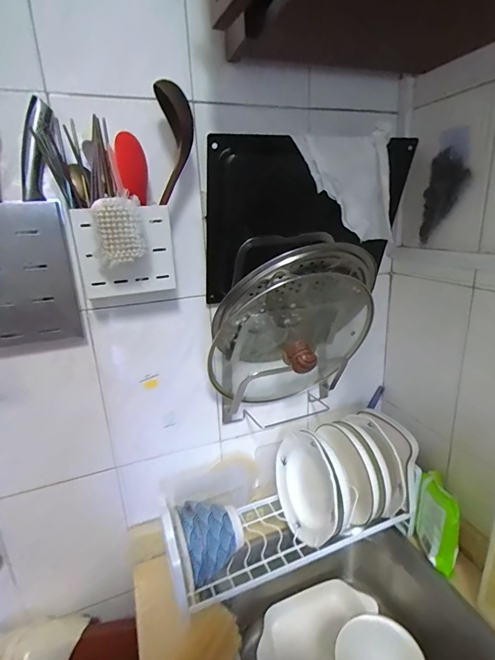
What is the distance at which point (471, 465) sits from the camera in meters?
0.643

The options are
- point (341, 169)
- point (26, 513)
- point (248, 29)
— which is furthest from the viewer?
point (26, 513)

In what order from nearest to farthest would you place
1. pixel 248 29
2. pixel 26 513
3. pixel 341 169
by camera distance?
pixel 248 29 < pixel 341 169 < pixel 26 513

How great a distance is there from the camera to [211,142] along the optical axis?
0.486 m

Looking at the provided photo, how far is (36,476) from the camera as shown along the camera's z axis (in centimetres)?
61.3

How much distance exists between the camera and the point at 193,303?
0.640 metres

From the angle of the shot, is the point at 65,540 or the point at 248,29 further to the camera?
the point at 65,540

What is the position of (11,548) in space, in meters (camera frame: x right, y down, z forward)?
(-0.404, 0.372, 0.622)

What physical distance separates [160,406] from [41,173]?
40.8 cm

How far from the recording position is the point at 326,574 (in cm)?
75.1

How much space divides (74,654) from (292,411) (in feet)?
1.815

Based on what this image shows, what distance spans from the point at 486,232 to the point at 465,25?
0.372 metres

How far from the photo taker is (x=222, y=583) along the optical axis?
584mm

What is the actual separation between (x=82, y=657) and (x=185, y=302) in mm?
613

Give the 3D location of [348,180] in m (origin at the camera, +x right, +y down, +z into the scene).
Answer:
(0.155, -0.228, 0.556)

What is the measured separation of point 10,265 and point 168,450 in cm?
41.3

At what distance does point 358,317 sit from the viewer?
708 millimetres

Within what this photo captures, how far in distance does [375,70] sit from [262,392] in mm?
609

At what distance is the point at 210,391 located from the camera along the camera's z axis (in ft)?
2.244

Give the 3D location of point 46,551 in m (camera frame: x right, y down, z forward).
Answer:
(-0.357, 0.393, 0.647)

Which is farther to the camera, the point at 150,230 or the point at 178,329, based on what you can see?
the point at 178,329

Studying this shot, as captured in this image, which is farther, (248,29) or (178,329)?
(178,329)

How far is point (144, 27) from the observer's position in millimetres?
761
